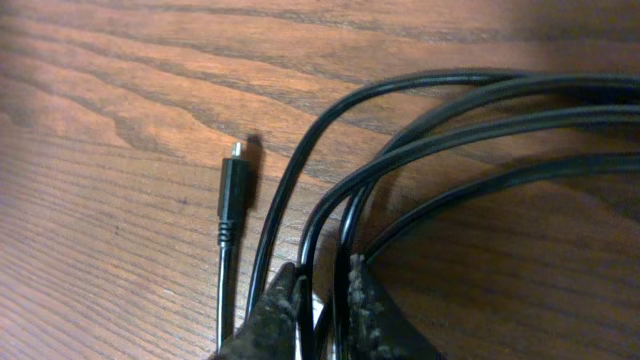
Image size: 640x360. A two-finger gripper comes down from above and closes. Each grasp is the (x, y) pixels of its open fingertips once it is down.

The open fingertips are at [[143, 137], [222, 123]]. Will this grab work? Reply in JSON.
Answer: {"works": false, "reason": "misses"}

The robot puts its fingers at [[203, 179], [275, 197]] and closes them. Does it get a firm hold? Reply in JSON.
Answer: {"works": true}

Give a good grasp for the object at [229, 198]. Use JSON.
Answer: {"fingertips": [[188, 195], [289, 196]]}

